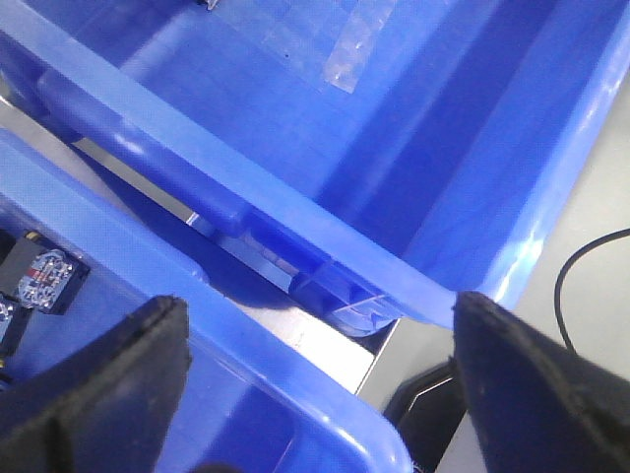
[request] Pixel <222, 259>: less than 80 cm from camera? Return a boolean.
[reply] true
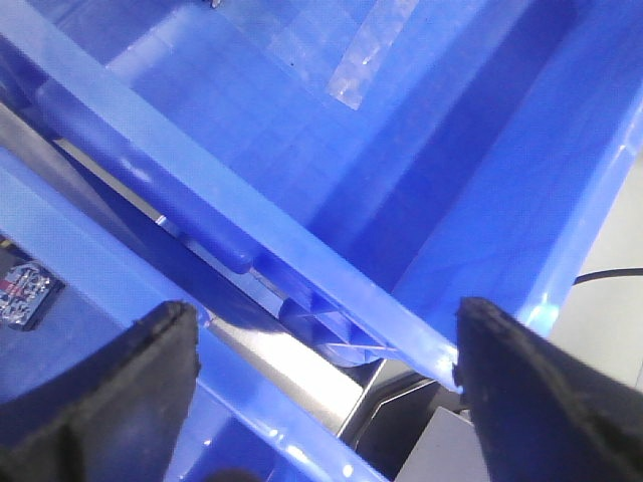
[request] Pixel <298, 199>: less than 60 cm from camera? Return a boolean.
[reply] true
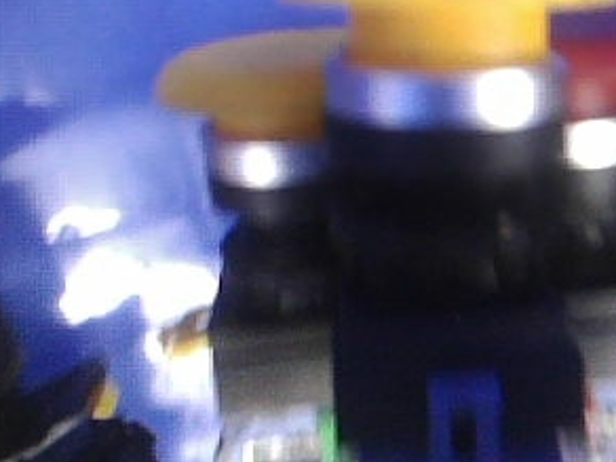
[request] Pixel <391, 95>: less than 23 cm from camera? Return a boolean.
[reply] true
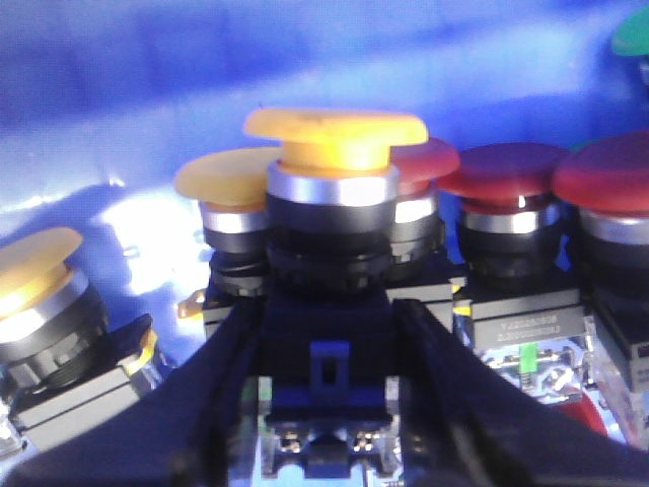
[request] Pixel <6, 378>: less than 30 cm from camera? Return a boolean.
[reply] true
